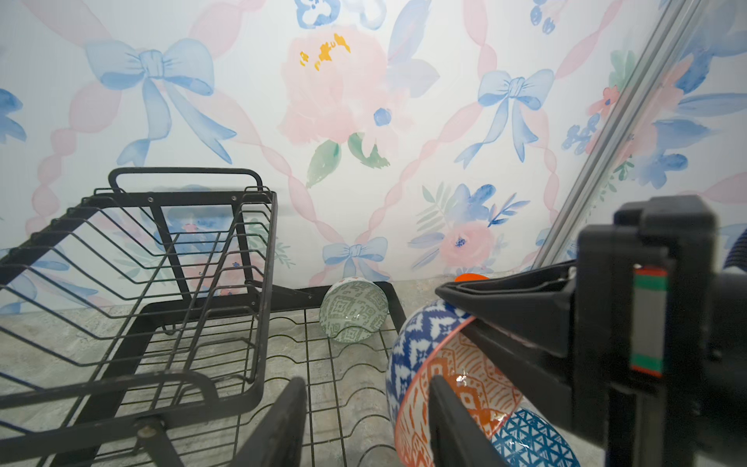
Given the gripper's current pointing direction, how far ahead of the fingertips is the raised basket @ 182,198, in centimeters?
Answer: Approximately 26.1 centimeters.
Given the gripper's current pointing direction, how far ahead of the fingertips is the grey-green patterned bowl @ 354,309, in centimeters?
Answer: Approximately 32.3 centimeters.
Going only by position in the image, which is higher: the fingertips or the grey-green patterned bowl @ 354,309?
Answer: The grey-green patterned bowl @ 354,309.
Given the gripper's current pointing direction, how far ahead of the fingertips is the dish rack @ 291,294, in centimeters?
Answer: Approximately 30.9 centimeters.
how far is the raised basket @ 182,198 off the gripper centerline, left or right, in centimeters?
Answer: Left by 23.2 centimeters.
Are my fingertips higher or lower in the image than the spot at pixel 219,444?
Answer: Higher.
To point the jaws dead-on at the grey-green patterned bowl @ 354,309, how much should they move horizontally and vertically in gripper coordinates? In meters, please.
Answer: Left by 0.020 meters, down by 0.240 meters.
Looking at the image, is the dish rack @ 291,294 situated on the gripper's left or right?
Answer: Left.
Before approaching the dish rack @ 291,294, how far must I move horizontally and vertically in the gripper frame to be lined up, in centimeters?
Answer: Left by 12.9 centimeters, down by 19.6 centimeters.
